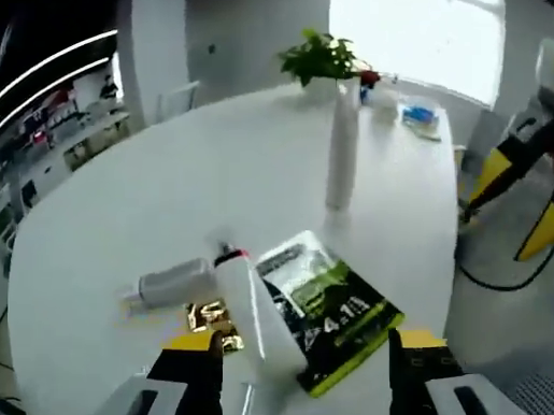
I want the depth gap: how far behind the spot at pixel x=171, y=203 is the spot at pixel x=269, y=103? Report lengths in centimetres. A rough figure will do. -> 60
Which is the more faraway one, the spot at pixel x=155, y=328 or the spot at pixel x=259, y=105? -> spot at pixel x=259, y=105
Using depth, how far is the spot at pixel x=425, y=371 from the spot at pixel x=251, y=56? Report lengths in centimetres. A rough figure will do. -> 306
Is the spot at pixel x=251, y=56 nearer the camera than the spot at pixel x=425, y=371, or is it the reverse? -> spot at pixel x=425, y=371
